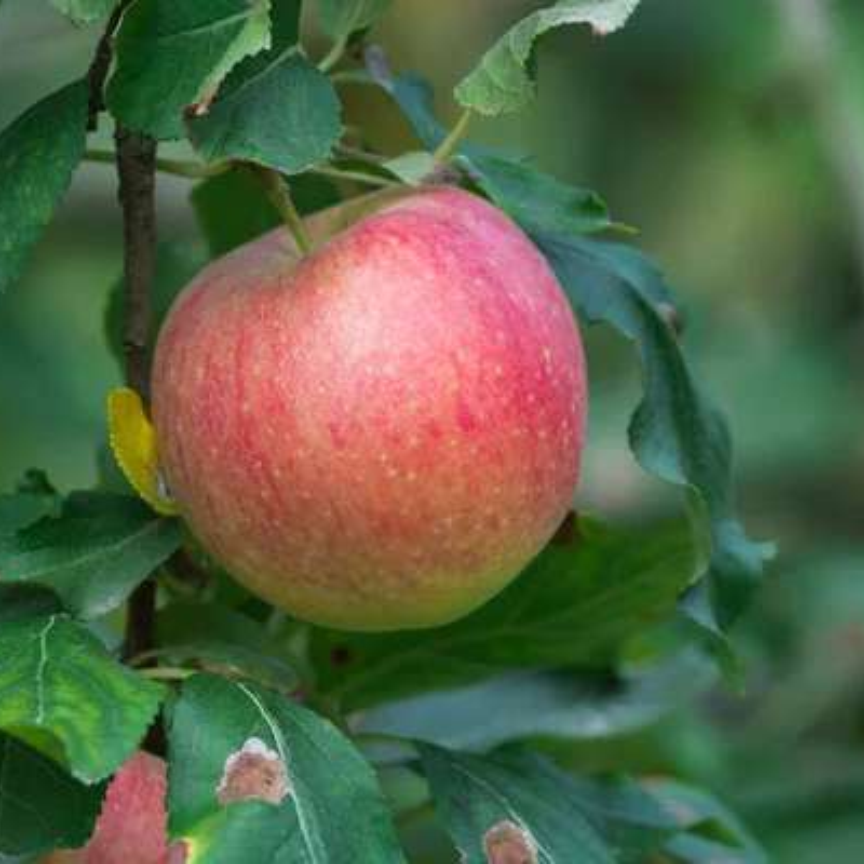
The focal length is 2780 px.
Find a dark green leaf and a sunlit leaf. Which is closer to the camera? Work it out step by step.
Dark green leaf: pixel (666, 411), depth ≈ 51.9 cm
Sunlit leaf: pixel (44, 692), depth ≈ 44.9 cm
Depths: 44.9 < 51.9
Closer: sunlit leaf
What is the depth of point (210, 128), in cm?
47.2
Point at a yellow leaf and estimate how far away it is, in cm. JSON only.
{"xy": [139, 450], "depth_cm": 50.4}
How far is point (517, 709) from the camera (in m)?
0.626
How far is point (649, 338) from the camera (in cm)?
52.3
